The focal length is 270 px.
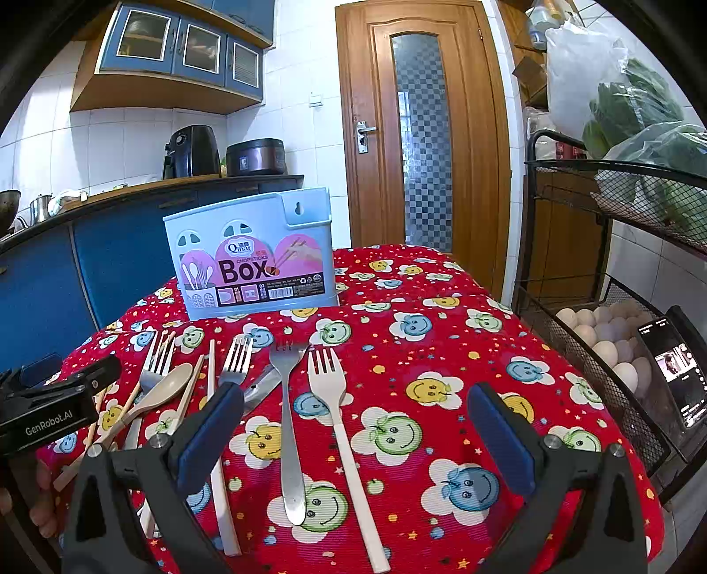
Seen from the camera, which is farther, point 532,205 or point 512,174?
point 512,174

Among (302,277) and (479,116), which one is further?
(479,116)

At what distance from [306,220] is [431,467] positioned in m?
0.285

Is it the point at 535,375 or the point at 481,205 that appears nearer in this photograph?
the point at 535,375

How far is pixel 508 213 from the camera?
1187 millimetres

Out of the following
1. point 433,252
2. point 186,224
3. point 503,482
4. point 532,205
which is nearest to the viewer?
point 503,482

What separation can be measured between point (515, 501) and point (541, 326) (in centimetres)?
32.3

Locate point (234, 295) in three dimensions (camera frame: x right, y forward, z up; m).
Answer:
(-0.130, 0.275, 0.013)

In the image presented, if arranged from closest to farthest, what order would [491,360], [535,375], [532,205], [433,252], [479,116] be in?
[535,375] → [491,360] → [532,205] → [433,252] → [479,116]

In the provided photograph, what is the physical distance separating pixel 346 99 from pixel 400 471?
1.550 m

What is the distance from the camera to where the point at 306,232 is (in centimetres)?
26.2

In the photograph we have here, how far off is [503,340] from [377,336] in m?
0.112

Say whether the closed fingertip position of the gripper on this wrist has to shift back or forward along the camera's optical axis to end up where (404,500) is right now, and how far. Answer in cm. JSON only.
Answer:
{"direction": "back", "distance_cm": 2.8}

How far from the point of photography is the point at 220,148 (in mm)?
1340

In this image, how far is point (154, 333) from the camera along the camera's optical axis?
0.247 metres

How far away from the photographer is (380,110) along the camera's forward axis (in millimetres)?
1117

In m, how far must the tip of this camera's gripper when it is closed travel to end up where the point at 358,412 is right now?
0.040

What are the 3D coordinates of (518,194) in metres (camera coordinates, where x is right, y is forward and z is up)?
(0.841, 1.123, 0.579)

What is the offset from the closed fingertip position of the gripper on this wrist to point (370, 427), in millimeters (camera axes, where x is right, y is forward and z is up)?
(8, 16, -33)

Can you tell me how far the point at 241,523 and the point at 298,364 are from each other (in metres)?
0.132

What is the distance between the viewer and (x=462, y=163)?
3.777ft

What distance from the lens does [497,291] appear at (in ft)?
4.501

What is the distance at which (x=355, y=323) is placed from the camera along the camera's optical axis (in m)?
0.250

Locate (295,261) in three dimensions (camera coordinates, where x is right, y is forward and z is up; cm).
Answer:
(-6.0, 27.1, 4.7)

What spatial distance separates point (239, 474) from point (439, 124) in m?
1.487

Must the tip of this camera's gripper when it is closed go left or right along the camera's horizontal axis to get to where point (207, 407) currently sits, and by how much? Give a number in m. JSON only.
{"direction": "left", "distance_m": 0.053}

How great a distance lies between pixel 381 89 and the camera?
106.1cm
